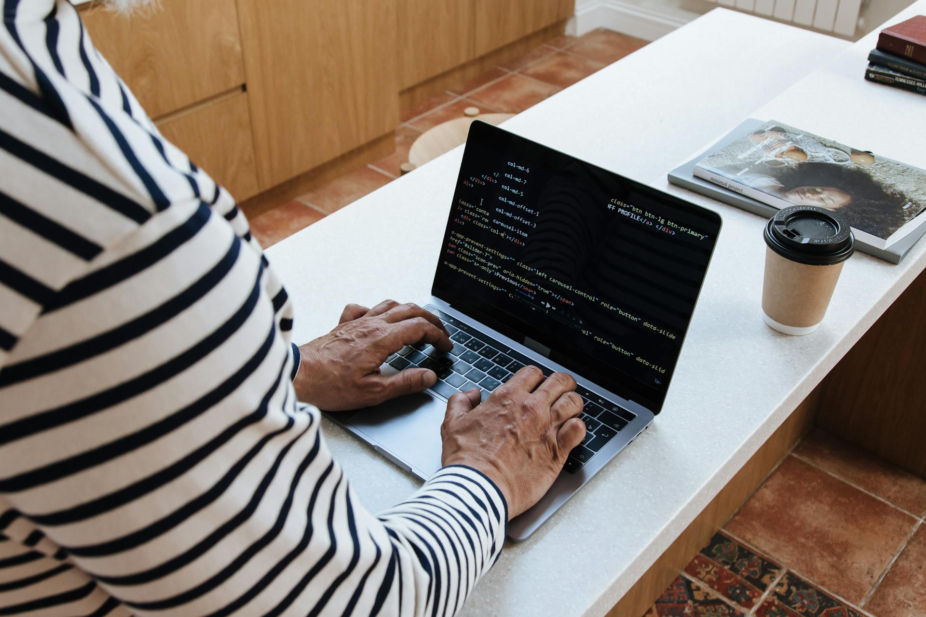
Q: How big is the coffee cup along its longest side? Give it in m. Just the number.
A: 0.12
Q: What's the physical length of the silver laptop body? Give it in m. Just the number.
A: 0.32
Q: Would a ruler show the laptop as wider than 0.1 metres? (yes/no)
A: Yes.
Q: Actual length of the black plastic cup lid, please. Give it in m. Just the number.
A: 0.09
